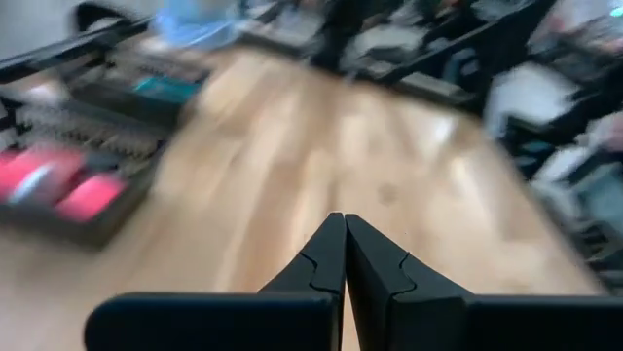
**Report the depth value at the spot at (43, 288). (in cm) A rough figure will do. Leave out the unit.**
21

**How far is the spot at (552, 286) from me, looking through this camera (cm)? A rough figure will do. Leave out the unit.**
35

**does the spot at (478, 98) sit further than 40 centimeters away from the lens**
yes

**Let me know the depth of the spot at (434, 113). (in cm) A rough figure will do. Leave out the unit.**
67

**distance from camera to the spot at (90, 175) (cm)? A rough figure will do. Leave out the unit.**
25

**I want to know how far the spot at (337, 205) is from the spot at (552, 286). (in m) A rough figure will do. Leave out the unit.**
0.26

